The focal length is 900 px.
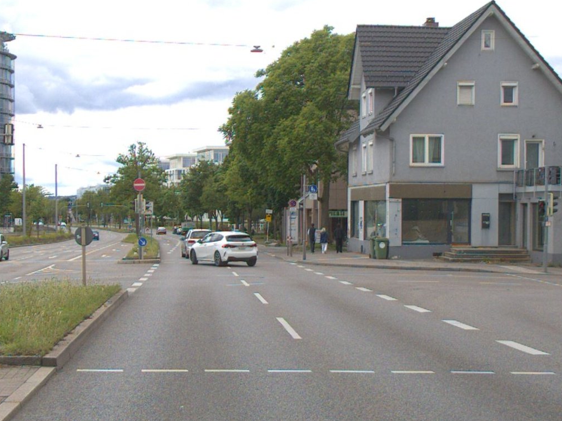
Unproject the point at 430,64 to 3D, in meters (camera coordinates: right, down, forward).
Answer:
(7.46, -6.96, 45.68)

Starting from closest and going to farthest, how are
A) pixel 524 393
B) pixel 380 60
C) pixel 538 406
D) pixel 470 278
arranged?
1. pixel 538 406
2. pixel 524 393
3. pixel 470 278
4. pixel 380 60

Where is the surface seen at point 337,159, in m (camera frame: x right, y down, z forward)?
(3.83, -3.32, 62.05)

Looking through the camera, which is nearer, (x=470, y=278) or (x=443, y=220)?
(x=470, y=278)

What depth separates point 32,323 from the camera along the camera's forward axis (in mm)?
10700

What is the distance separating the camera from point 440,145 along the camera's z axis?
4485 centimetres

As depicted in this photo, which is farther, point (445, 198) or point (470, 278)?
point (445, 198)

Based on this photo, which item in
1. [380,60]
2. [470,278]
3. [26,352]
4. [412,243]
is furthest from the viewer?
[380,60]

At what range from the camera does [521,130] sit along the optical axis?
4499 centimetres

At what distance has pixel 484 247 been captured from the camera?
44470mm

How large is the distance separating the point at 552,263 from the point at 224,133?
28.7 metres

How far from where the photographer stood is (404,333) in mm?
13897

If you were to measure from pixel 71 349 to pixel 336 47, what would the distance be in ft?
176

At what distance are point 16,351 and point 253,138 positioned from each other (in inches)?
2067

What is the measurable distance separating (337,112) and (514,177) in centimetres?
1789

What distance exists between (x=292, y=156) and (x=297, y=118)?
115 inches

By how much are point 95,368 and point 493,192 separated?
3713cm

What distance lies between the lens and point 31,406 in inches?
300

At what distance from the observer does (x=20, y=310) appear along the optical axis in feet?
41.4

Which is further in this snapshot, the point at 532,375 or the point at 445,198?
the point at 445,198

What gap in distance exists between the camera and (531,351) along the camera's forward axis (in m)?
12.0

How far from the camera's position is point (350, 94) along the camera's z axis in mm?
51740

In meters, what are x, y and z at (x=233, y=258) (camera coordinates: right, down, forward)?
(-2.04, 1.97, 38.12)
